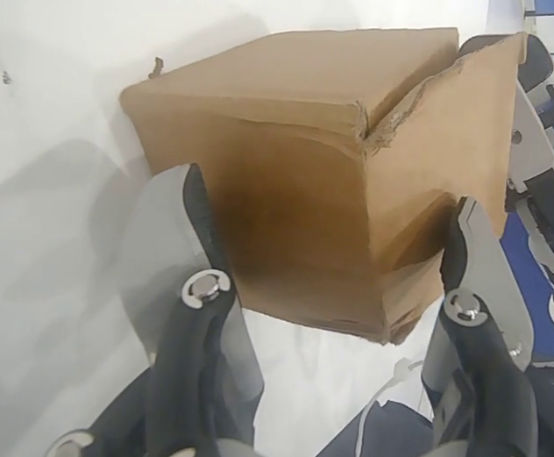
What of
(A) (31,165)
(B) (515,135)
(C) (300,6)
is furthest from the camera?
(C) (300,6)

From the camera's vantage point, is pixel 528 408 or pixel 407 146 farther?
pixel 407 146

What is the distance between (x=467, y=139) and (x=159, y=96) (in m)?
0.091

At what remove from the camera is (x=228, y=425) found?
0.082 m

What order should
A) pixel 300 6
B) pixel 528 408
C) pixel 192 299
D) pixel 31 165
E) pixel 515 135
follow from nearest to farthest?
pixel 528 408
pixel 192 299
pixel 31 165
pixel 515 135
pixel 300 6

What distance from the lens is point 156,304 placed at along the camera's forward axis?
10.0 centimetres

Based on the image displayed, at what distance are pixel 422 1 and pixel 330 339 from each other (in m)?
0.280

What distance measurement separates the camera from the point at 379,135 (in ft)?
0.311

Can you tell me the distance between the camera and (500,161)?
0.139m

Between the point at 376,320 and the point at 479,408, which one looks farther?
the point at 376,320

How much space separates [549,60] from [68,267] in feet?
0.827

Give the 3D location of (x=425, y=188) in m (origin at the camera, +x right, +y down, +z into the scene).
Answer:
(0.041, -0.011, 0.112)

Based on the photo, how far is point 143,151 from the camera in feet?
0.462

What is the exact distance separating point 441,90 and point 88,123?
9.9 centimetres

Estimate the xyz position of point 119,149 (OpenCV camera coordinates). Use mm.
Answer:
(-47, -24, 134)

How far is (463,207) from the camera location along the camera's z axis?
0.117m

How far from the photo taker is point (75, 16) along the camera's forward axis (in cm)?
11.7

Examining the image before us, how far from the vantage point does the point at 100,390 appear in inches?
5.59

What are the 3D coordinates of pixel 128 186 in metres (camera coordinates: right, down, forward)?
(-0.046, -0.013, 0.139)

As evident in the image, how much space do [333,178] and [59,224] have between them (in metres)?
0.077

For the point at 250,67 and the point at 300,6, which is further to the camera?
the point at 300,6

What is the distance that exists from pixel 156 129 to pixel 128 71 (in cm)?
2.2

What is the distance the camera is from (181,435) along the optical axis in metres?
0.072
